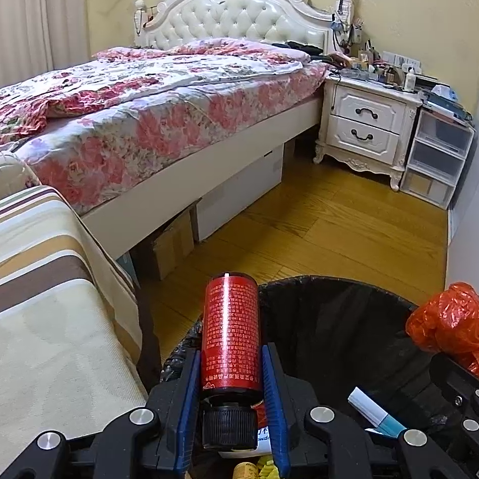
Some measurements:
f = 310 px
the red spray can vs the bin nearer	The red spray can.
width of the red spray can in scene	21 millimeters.
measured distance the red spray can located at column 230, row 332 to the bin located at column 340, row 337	215 millimeters.
